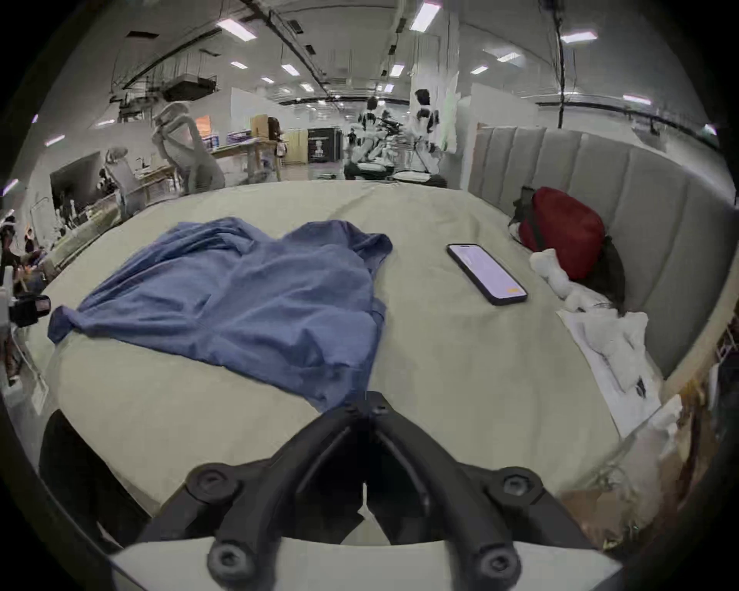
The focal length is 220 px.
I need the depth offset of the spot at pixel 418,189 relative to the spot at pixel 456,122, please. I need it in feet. -5.8 feet
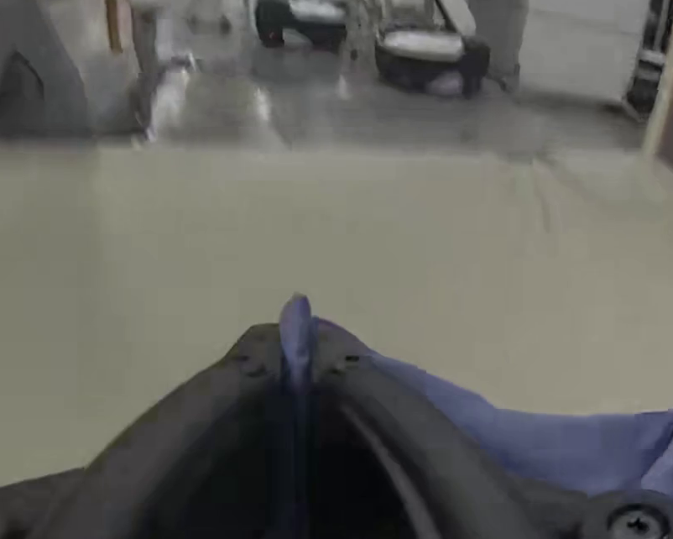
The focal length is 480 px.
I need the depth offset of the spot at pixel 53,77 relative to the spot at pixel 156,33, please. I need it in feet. -0.5 feet
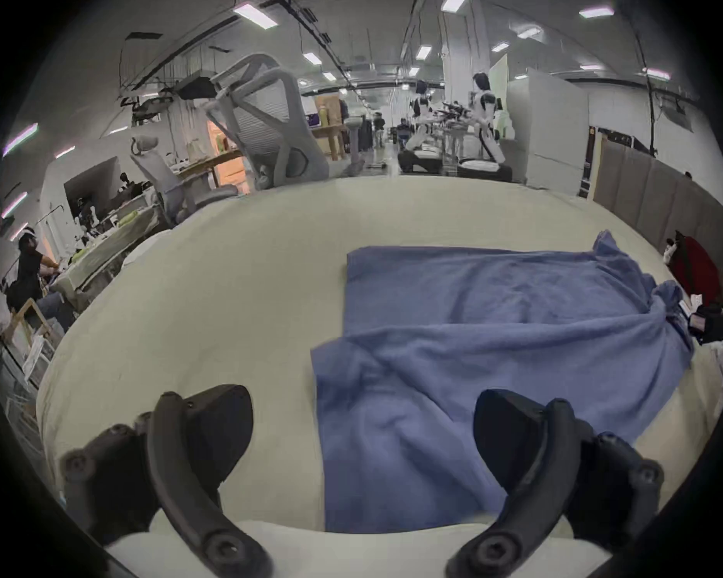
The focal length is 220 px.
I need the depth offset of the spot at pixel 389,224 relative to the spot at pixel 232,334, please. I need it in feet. 0.6 feet
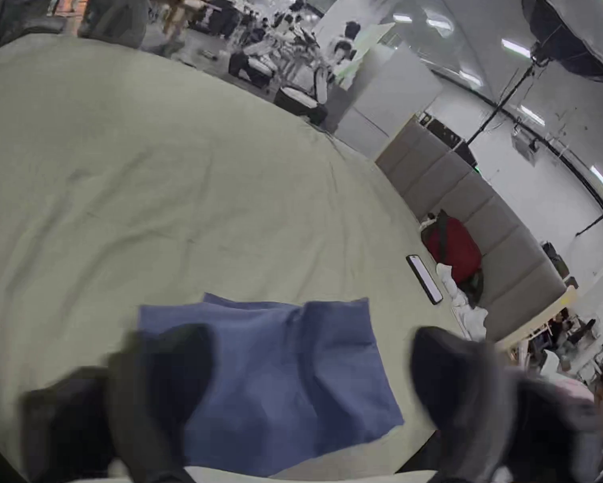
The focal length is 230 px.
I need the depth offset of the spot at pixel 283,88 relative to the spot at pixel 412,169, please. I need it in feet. 4.7 feet
